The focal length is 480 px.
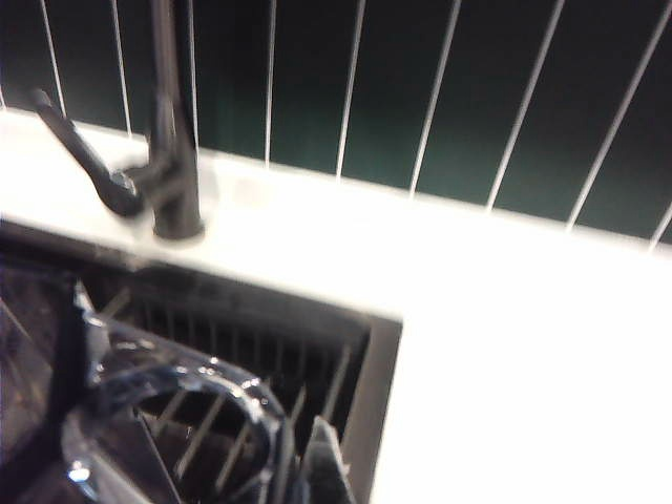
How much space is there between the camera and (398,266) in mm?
473

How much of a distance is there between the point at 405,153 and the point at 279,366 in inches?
9.06

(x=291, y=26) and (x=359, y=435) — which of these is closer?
(x=359, y=435)

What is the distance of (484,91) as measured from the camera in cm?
41.4

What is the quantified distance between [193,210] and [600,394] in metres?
0.380

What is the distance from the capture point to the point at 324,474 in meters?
0.081

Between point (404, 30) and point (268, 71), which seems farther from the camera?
point (268, 71)

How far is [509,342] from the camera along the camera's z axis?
1.309 ft

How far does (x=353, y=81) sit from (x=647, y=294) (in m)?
0.349

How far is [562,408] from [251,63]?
0.392 meters

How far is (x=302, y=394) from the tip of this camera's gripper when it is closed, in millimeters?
326

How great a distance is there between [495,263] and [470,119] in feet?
0.486

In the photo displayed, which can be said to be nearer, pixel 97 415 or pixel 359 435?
pixel 97 415

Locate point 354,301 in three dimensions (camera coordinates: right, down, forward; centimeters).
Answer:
(1.1, 4.5, 41.5)

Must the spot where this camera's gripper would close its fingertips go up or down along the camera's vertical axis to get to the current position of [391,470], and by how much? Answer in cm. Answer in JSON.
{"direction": "down", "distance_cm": 9.7}

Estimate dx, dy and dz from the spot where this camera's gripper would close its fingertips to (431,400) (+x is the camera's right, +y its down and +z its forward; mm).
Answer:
(72, 70, 244)

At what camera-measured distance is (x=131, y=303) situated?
40.2 centimetres

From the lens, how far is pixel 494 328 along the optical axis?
16.23 inches

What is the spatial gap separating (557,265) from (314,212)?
0.816ft

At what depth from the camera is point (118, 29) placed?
1.515 feet

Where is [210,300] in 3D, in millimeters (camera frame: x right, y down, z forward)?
(-108, 41, 392)

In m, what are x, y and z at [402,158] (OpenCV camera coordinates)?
(0.059, -0.090, 0.463)

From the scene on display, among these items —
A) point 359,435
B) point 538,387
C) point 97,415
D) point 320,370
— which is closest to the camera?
point 97,415

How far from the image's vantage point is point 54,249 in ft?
1.417

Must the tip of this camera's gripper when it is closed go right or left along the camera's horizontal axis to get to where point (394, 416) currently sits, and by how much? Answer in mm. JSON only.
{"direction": "right", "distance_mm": 44}

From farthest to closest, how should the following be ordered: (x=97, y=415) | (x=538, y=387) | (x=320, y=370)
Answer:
1. (x=320, y=370)
2. (x=538, y=387)
3. (x=97, y=415)

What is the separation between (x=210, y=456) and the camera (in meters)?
0.355
